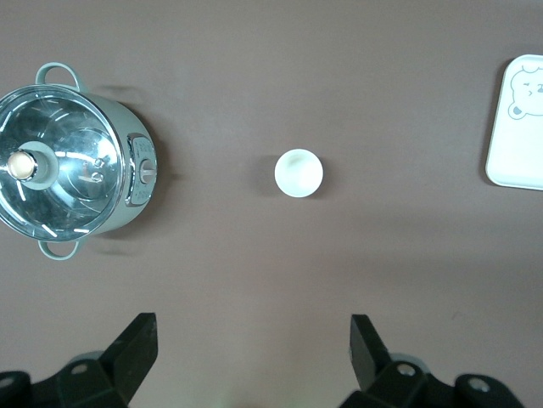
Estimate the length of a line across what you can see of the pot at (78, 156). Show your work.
Real span ≈ 26.0 cm
Edge pixels: (13, 228), (114, 101)
Span in pixels = sqrt((114 - 13)^2 + (228 - 101)^2) = 162 px
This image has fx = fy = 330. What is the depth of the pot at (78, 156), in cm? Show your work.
Distance from the camera = focal length * real span / span in pixels = 330 * 26.0 / 162 = 53.0 cm
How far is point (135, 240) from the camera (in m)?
0.651
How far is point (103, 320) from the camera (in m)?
0.677
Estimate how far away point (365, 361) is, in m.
0.124
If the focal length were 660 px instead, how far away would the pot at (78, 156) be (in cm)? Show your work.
Distance from the camera = focal length * real span / span in pixels = 660 * 26.0 / 162 = 105.9 cm
